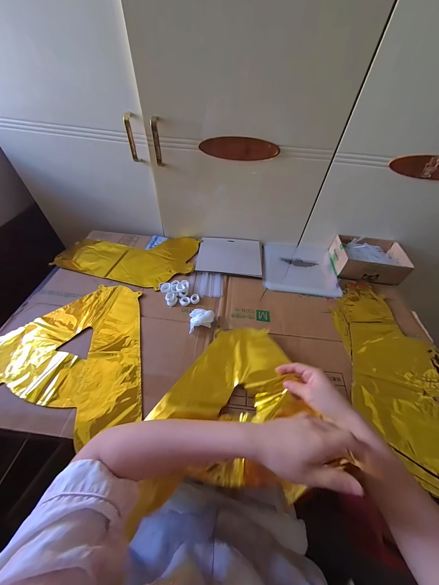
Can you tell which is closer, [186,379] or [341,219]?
[186,379]

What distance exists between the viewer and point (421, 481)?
0.352m

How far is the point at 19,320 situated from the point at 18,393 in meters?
0.189

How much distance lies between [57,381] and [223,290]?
1.340ft

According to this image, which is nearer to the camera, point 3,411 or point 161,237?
point 3,411

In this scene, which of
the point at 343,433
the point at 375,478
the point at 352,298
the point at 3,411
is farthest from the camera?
the point at 352,298

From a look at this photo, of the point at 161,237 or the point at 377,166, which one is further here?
the point at 161,237

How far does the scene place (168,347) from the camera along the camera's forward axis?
0.470m

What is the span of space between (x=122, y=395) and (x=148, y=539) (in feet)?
0.782

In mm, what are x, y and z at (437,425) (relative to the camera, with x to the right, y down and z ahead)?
(403, 246, 394)

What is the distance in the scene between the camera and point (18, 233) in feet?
2.678

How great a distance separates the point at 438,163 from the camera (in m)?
0.502

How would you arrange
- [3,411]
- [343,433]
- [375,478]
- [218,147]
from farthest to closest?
1. [218,147]
2. [3,411]
3. [375,478]
4. [343,433]

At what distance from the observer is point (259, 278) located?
0.620 m

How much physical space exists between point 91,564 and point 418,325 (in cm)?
73.5

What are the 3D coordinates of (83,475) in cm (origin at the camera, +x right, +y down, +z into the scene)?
(-15.3, 20.5, 23.8)

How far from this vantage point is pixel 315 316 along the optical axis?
0.536 metres

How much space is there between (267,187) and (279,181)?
0.130 ft

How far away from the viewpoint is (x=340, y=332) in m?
0.514

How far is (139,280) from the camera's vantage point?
23.29 inches

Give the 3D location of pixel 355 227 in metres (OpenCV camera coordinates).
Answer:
(0.421, -0.200, 0.656)

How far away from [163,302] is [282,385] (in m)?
0.334

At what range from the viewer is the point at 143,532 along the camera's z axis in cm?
37.6
